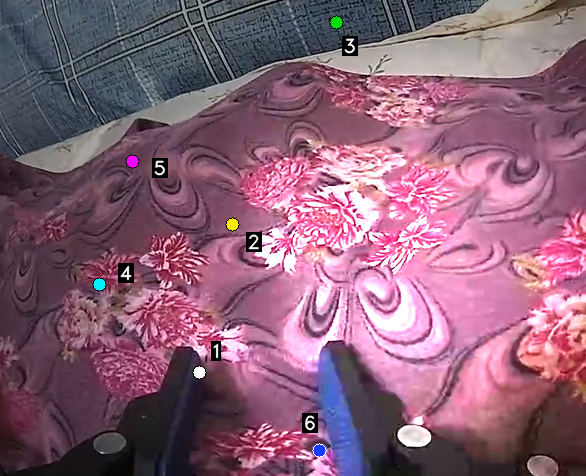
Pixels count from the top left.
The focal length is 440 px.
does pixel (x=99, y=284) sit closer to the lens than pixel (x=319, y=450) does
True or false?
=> False
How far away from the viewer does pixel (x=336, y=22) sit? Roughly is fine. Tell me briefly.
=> Around 30 cm.
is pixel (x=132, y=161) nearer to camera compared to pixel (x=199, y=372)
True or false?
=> False
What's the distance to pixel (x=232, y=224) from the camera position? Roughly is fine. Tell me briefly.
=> 14 cm.
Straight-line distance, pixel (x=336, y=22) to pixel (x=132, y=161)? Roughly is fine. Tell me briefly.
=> Around 20 cm, point to point.
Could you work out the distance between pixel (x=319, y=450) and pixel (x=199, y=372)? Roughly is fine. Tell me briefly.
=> The distance is about 4 cm.
